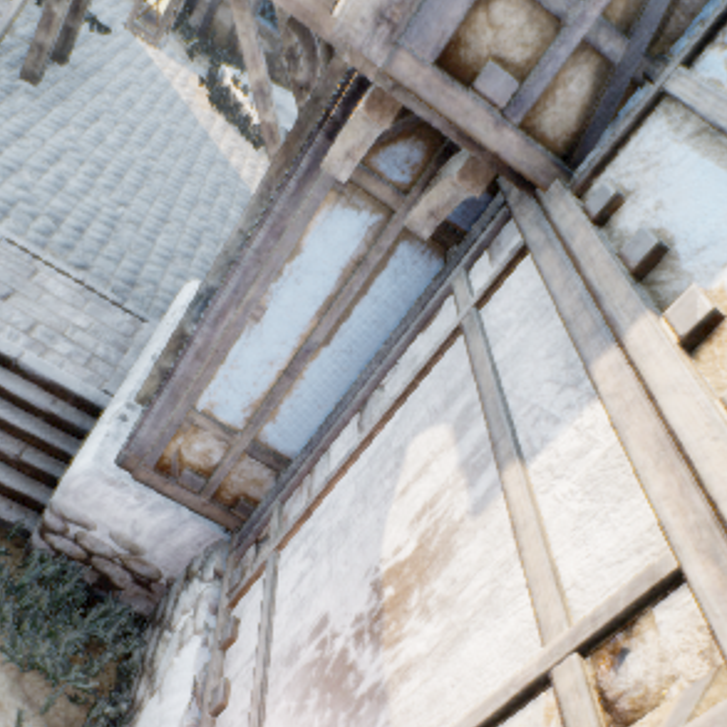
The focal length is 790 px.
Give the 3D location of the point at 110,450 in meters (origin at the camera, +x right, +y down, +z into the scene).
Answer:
(-1.71, 0.61, 5.25)

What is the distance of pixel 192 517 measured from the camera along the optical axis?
205 inches

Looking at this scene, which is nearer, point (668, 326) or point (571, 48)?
point (668, 326)

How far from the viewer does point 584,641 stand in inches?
77.3

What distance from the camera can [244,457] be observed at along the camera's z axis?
5.09m

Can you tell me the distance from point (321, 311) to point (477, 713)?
2816 millimetres

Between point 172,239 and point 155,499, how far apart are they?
6090 millimetres

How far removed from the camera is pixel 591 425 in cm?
250

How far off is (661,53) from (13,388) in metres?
4.62

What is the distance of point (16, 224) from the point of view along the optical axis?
340 inches

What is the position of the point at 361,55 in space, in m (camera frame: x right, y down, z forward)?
(-0.02, -1.25, 3.51)

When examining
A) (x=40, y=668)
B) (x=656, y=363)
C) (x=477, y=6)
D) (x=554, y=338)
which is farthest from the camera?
(x=40, y=668)

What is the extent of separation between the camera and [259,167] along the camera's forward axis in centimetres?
1484

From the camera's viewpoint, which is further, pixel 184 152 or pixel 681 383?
pixel 184 152

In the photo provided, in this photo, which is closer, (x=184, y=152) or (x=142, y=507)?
(x=142, y=507)

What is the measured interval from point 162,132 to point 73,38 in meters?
1.81

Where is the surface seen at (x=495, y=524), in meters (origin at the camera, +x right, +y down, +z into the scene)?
(0.44, 0.56, 2.67)

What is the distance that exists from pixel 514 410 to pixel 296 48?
4148mm

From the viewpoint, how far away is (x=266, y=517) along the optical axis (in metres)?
4.85

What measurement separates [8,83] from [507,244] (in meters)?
9.84

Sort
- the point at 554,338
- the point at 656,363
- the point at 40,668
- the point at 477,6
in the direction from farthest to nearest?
the point at 40,668 → the point at 477,6 → the point at 554,338 → the point at 656,363

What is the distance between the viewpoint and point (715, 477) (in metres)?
1.88

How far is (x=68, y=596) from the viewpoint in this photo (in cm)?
519
